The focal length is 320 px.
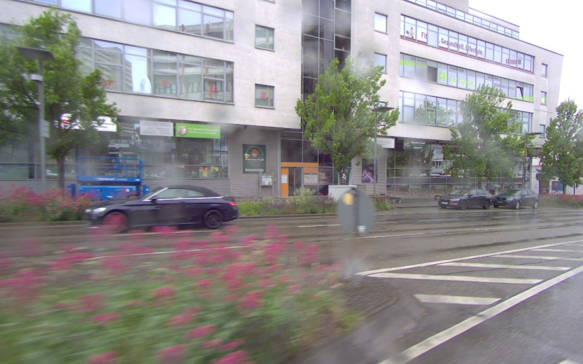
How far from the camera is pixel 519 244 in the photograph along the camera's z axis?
26.7 feet

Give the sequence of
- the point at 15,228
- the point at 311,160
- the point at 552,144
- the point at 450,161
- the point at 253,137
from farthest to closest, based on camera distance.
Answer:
1. the point at 552,144
2. the point at 450,161
3. the point at 311,160
4. the point at 253,137
5. the point at 15,228

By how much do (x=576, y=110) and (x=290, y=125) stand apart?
37.5 m

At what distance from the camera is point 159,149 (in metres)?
22.9

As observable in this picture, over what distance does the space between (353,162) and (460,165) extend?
11.1 m

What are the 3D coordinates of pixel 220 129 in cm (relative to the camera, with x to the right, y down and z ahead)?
(-546, -393, 2469)

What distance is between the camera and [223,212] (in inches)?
432

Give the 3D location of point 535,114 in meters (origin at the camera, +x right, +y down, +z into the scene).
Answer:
(32.59, -8.64, 41.68)

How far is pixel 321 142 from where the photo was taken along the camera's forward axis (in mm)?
25111

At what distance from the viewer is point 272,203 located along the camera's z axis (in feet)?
50.7

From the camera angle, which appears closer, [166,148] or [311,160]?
[166,148]

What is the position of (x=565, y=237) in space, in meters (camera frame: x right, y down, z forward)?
(8.26, 1.62, 9.37)

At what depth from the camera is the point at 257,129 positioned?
2601 cm

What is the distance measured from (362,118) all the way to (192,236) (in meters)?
16.0

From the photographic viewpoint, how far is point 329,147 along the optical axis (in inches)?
950

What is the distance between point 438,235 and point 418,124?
25.4m

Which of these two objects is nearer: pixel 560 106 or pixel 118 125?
pixel 118 125

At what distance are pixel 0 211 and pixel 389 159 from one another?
118 ft

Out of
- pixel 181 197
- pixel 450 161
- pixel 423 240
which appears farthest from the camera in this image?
pixel 450 161

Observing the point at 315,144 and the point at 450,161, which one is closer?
the point at 315,144

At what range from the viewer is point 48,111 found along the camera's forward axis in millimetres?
15573

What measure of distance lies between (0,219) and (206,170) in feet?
46.5

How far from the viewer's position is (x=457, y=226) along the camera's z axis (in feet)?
37.8
